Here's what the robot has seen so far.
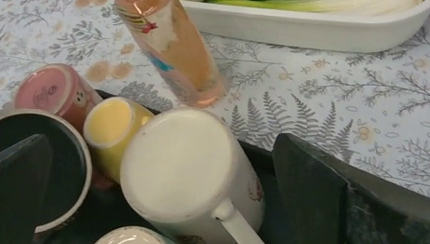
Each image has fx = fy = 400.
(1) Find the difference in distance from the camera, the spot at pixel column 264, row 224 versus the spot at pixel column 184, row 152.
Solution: 6.7 cm
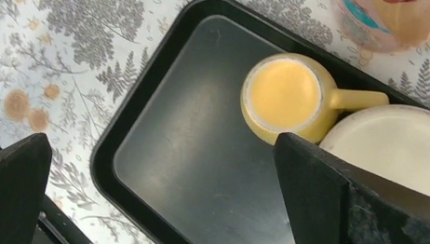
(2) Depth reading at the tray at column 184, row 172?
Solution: 42.1 cm
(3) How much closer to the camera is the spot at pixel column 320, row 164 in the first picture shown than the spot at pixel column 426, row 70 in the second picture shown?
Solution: 25.8 cm
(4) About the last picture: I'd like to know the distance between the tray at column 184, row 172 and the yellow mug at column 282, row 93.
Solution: 16.4 cm
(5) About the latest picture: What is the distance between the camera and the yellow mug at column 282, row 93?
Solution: 29.7 cm
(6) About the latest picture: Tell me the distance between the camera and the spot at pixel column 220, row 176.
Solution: 41.1 cm
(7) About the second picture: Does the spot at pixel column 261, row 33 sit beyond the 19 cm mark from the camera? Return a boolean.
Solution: True
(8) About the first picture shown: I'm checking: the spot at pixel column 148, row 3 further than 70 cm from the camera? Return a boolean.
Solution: False
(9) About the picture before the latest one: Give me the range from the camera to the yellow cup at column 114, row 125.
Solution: 37.4 cm
